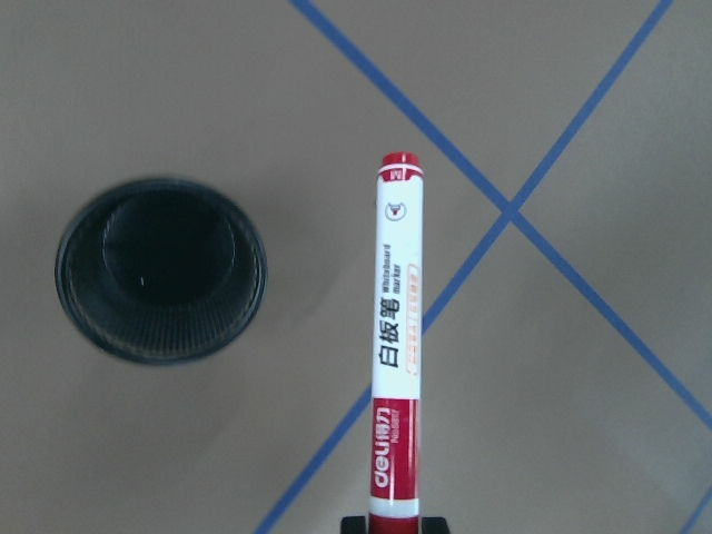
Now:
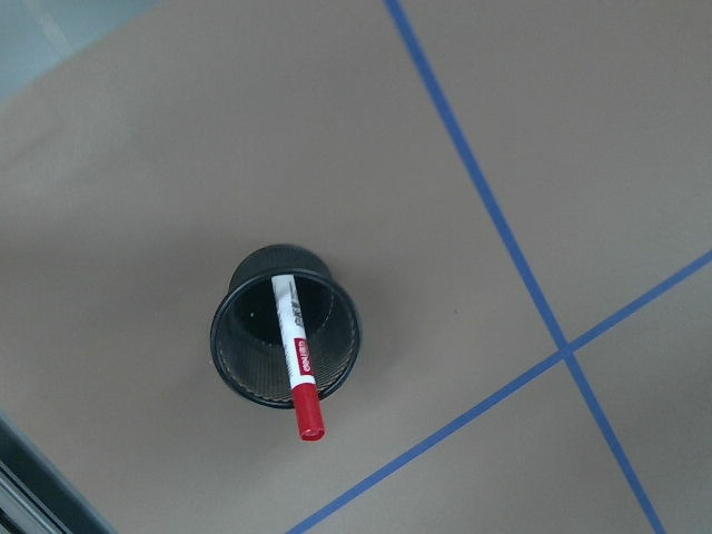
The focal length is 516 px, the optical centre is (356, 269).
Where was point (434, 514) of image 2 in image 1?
[431, 439]
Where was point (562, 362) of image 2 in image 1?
[510, 224]
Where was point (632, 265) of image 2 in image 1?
[548, 92]
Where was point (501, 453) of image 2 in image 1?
[479, 347]
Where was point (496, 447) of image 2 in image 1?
[472, 342]
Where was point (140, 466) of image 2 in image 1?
[67, 506]
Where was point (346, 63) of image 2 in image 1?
out of view
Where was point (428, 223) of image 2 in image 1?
[308, 106]
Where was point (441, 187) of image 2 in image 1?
[307, 59]
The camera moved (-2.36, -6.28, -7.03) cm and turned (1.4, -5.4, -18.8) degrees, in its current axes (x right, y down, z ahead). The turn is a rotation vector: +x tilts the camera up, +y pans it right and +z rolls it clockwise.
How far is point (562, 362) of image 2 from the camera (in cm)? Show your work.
Match in image 1: (510, 224)
Lens distortion: small
Without the rotation = (510, 224) rotated by (-1.4, 5.4, 18.8) degrees = (568, 297)
Parallax in y = 297 − 362 = -65 px
Pixels from centre = 297 − 269 = 28 px
Depth = (focal length × move down − pixels from centre × move ahead) / parallax = (516 × (-6.28) − 28 × (-7.03)) / (-65) = (-3240.48 − (-196.84)) / (-65) = -3043.64 / (-65) = 46.8 cm
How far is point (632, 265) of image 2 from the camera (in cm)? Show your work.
Match in image 1: (548, 92)
Lens distortion: small
Without the rotation = (548, 92) rotated by (-1.4, 5.4, 18.8) degrees = (651, 180)
Parallax in y = 180 − 265 = -85 px
Pixels from centre = 180 − 269 = -89 px
Depth = (focal length × move down − pixels from centre × move ahead) / parallax = (516 × (-6.28) − (-89) × (-7.03)) / (-85) = (-3240.48 − 625.67) / (-85) = -3866.15 / (-85) = 45.5 cm
